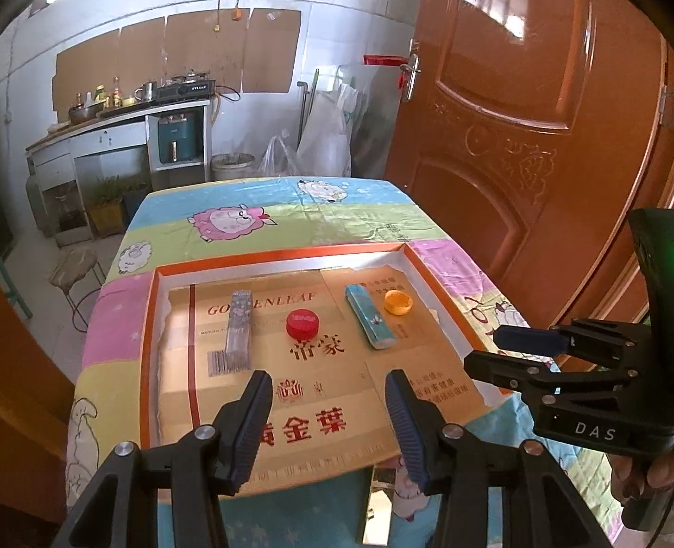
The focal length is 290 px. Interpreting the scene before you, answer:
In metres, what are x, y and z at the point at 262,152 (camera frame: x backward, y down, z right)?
(-1.853, -0.877, -0.521)

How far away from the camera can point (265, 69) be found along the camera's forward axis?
151.7 cm

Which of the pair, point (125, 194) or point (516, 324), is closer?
point (516, 324)

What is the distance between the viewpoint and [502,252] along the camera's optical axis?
630 mm

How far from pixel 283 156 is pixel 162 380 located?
118.5cm

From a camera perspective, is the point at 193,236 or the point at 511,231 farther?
the point at 511,231

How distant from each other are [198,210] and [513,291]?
703mm

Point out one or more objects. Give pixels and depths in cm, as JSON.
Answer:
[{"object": "shallow tray", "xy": [148, 331], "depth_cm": 20.5}]

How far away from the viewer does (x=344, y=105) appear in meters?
1.219

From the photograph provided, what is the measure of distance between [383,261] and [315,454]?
0.808 feet

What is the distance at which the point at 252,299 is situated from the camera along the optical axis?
0.881 ft

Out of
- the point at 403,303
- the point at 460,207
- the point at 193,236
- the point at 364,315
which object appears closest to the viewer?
the point at 364,315

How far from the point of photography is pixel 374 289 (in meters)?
0.326

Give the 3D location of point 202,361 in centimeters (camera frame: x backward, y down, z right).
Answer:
(-21.4, 7.2, -11.4)

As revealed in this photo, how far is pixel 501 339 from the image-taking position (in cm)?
18.3

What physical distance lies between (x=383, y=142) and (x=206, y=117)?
3.161ft

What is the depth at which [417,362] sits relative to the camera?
0.834 ft

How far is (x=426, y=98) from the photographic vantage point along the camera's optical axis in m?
0.783
